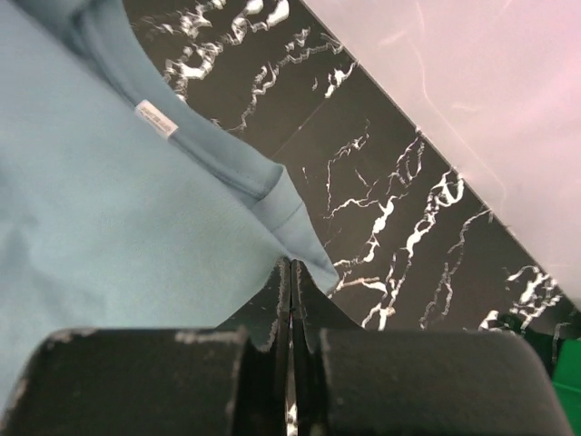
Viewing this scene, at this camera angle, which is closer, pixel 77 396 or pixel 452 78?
pixel 77 396

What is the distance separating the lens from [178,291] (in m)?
0.19

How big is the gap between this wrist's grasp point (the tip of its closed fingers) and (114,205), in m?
0.10

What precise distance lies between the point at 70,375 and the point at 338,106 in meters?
0.26

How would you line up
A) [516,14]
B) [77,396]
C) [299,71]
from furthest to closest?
1. [299,71]
2. [516,14]
3. [77,396]

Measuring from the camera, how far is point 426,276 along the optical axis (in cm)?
28.4

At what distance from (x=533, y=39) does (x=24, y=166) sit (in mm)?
281

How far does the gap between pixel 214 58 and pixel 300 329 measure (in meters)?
0.21

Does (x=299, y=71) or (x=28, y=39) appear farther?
(x=299, y=71)

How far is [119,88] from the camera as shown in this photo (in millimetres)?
211

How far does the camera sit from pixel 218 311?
0.619ft

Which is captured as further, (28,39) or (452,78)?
(452,78)

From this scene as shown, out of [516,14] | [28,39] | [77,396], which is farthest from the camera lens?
[516,14]

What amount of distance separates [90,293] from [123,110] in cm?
9.8

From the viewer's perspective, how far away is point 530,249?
1.079 ft

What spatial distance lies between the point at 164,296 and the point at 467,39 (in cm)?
23.5

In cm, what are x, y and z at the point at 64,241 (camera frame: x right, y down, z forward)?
(-12.0, 1.0, 18.3)

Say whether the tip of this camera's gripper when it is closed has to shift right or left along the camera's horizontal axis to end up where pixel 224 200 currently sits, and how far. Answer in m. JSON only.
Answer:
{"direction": "left", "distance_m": 0.035}

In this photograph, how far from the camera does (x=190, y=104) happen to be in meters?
0.23

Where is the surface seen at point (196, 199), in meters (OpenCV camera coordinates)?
(-0.051, -0.012, 0.187)

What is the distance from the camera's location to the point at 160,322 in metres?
0.19

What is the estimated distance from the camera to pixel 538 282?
335mm

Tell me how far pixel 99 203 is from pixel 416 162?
23.3 cm

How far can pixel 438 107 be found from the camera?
0.890 feet

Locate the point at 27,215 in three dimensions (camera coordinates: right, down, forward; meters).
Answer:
(-0.137, -0.003, 0.181)

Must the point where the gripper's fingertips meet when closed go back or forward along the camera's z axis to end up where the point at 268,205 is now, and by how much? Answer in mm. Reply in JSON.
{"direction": "forward", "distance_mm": 79}

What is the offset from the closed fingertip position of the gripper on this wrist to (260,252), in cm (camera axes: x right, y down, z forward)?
(-1.6, -0.3, 4.2)
